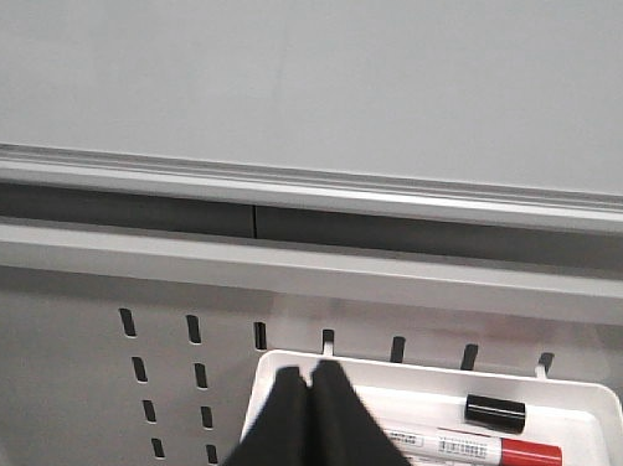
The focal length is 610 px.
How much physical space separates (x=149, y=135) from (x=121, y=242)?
69mm

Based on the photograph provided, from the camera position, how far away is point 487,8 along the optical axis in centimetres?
22.6

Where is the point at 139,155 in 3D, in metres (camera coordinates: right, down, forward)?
(-0.080, -0.036, 0.285)

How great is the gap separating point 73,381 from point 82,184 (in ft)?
0.546

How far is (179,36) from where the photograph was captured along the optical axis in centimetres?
24.7

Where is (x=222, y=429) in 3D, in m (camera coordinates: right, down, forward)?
(-0.061, 0.135, 0.415)

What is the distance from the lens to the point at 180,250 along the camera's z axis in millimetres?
314

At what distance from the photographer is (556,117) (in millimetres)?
247

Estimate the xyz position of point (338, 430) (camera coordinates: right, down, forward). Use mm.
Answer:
(4, 28, 86)

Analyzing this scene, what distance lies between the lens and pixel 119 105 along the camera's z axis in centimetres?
27.0

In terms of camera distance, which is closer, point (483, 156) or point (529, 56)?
point (529, 56)

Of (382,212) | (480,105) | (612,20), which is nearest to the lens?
(612,20)

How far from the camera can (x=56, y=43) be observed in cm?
25.6

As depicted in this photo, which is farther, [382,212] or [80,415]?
[80,415]

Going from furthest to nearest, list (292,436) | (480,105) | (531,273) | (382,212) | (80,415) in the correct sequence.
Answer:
(80,415) > (531,273) > (382,212) > (480,105) > (292,436)

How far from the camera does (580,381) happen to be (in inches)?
13.67

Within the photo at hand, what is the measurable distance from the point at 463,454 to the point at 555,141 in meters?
0.171

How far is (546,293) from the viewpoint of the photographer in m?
0.298

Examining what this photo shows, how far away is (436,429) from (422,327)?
2.24 inches

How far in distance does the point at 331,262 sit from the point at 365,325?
2.07 inches

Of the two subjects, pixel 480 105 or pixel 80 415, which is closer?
pixel 480 105

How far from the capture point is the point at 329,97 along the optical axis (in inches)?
10.03

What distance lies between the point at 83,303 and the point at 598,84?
11.31 inches
